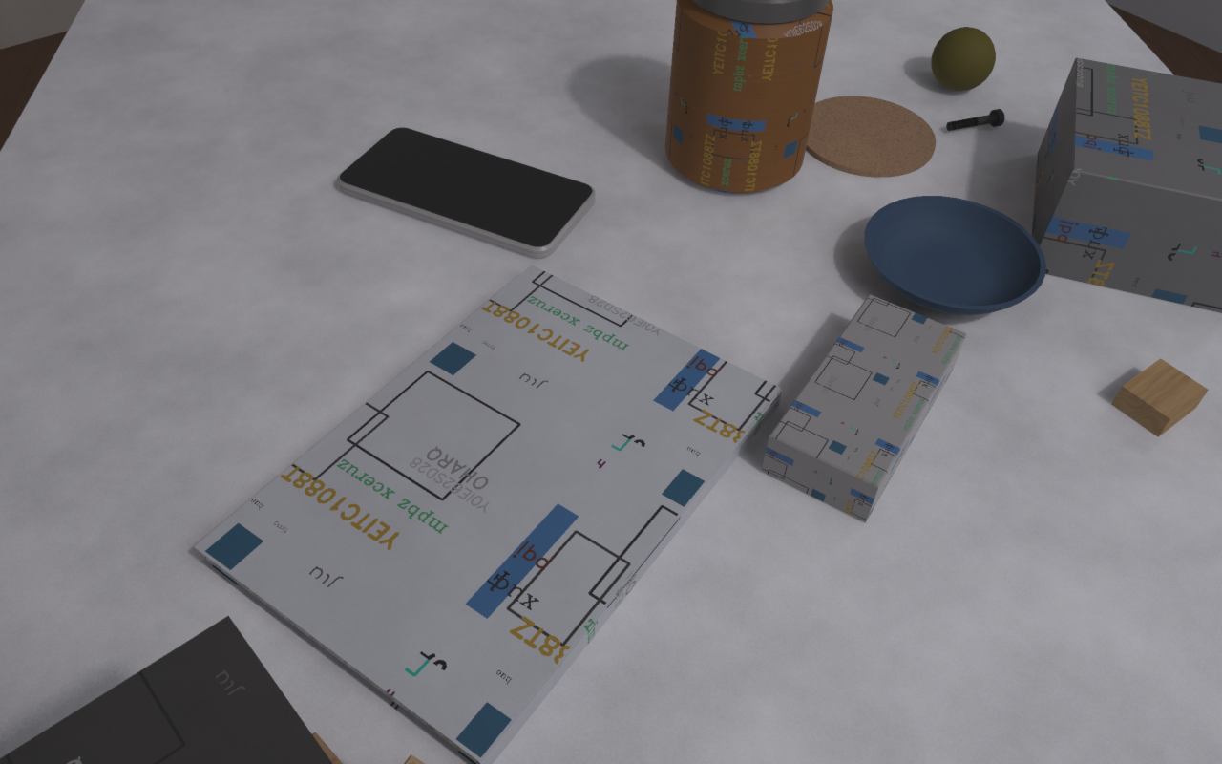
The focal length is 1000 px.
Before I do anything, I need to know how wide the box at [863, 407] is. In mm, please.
54 mm
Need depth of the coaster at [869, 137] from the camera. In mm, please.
659 mm
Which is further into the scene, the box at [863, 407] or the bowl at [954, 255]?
the bowl
